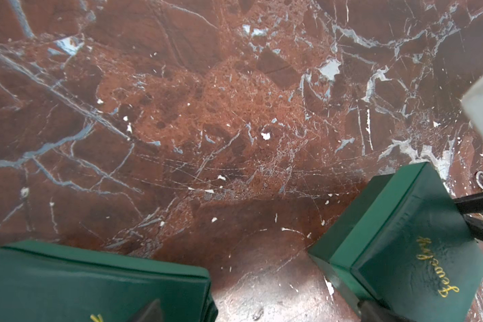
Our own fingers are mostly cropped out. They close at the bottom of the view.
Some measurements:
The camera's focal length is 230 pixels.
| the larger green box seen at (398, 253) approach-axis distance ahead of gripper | 3.2 centimetres |
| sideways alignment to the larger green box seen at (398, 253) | 7.3 centimetres right |
